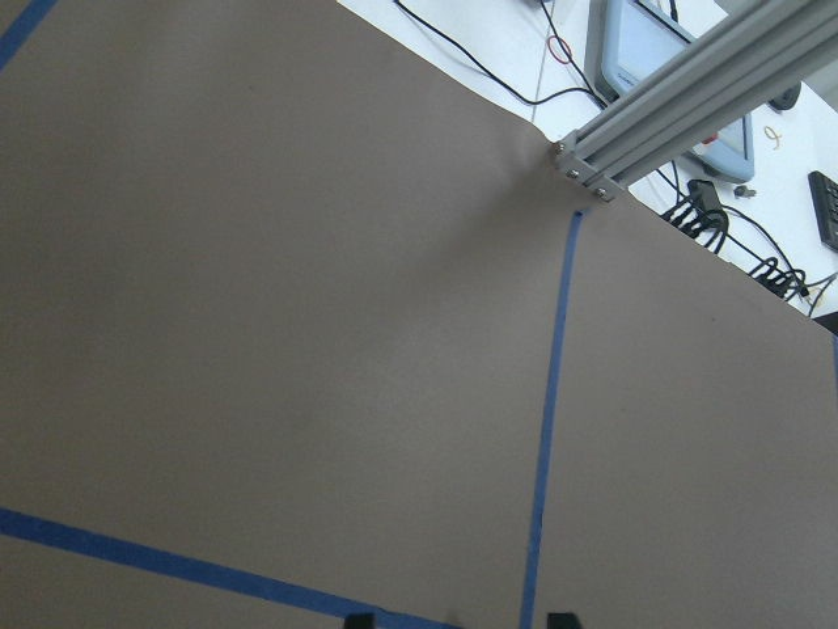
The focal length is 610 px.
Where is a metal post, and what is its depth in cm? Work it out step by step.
Pixel: (681, 92)
Endpoints: (684, 52), (727, 123)
Size in pixels = √((727 - 684)² + (123 - 52)²) = 83 px
Physical size ≈ 6.1 cm
Distance = focal length · physical size / size in pixels = 610 · 6.1 / 83 = 44.8 cm
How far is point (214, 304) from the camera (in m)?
0.341
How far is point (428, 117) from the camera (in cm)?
47.5
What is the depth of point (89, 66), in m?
0.347
